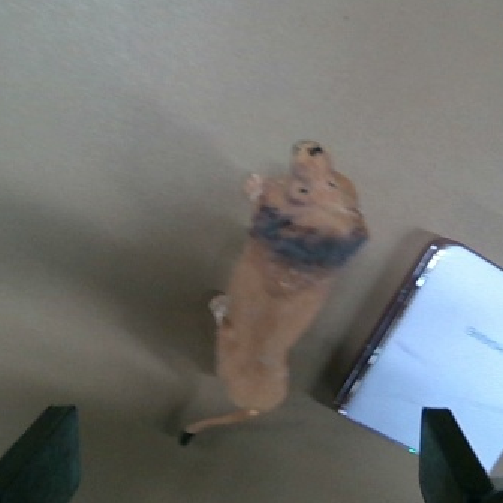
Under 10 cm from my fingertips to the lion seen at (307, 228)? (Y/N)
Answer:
Y.
